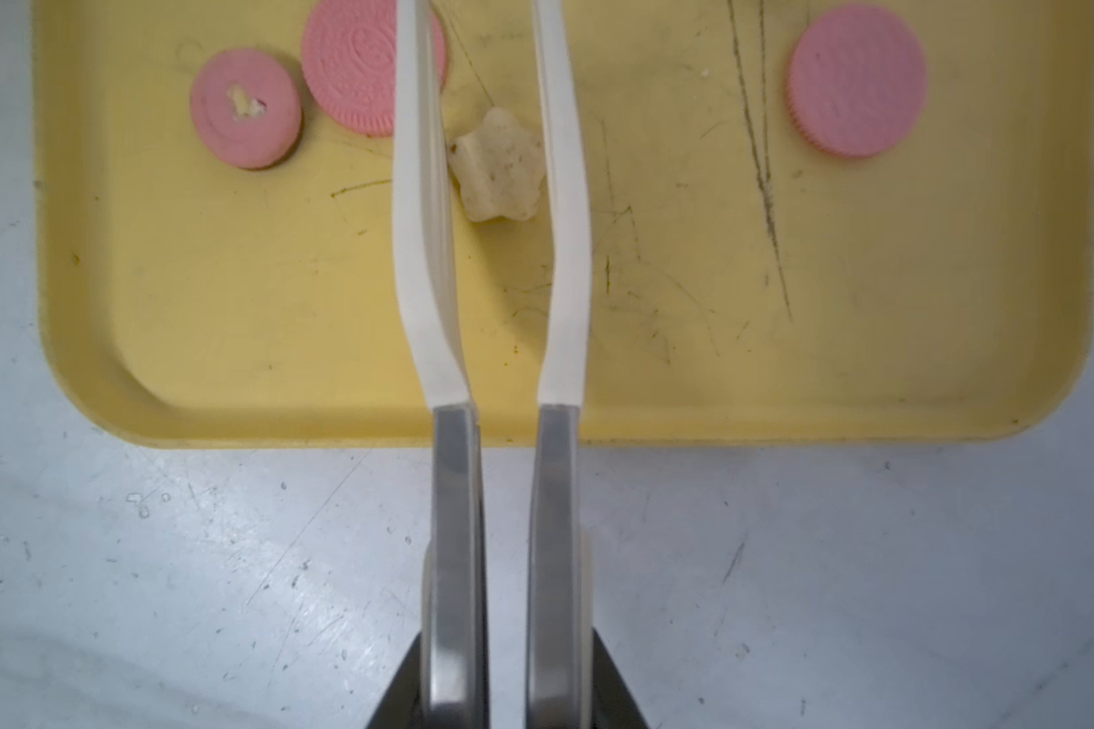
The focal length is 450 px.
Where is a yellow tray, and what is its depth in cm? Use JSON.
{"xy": [822, 296], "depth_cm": 14.3}
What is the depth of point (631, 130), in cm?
13.9
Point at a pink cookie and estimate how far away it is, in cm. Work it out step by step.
Location: (857, 67)
Opposite edges: (788, 80), (926, 80)
Size in the image = 926 − 788 = 138 px
Real size ≈ 4.4 cm
Distance = focal length × real size ÷ size in the image = 450 × 4.4 ÷ 138 = 14.3 cm
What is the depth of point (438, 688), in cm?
6.3
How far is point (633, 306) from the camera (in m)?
0.14
